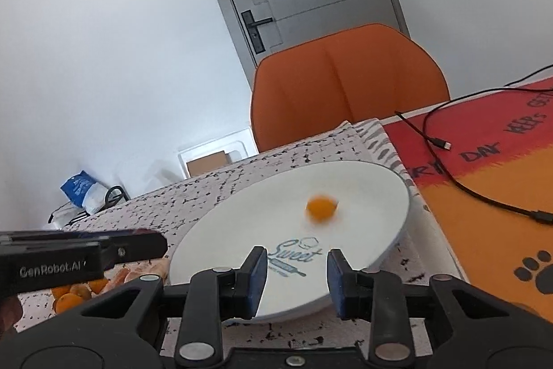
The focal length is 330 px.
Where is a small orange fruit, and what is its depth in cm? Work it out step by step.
Position in the image: (322, 208)
Edges: (307, 202), (333, 215)
Apparent size = √((333 − 307)² + (215 − 202)²) = 29 px
Actual size ≈ 2.6 cm
Distance = focal length × actual size / apparent size = 330 × 2.6 / 29 = 29.6 cm
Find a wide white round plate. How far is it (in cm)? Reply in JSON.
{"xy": [267, 214], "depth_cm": 33.8}
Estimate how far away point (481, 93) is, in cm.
49.7
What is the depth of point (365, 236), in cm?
25.7
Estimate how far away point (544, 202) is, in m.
0.225
